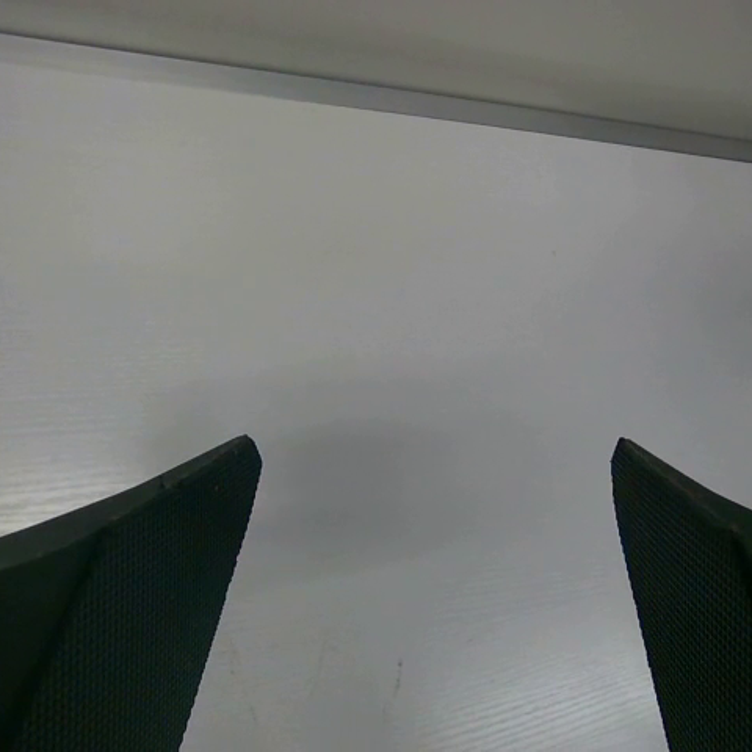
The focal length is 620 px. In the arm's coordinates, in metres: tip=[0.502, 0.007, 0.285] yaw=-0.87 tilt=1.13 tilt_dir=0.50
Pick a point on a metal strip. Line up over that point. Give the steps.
Metal strip: pixel (238, 79)
Going straight down, the gripper lands at: (282, 487)
Gap right in the picture ≈ -0.051 m
Gap up in the picture ≈ 0.273 m
Picture right, in the arm's axes = (cos(yaw), sin(yaw)) = (cos(-0.87), sin(-0.87)) = (0.645, -0.764)
Picture up, in the arm's axes = (-sin(yaw), cos(yaw)) = (0.764, 0.645)
Move = gap right × picture right + gap up × picture up = -0.051 × (0.645, -0.764) + 0.273 × (0.764, 0.645) = (0.176, 0.215) m
Goal = tip + move = (0.502, 0.007) + (0.176, 0.215) = (0.678, 0.222) m
Length of the move = √(0.176² + 0.215²) = 0.278 m
Lined up before the move (within 0.02 m)? 0.278 ≥ 0.02, so no
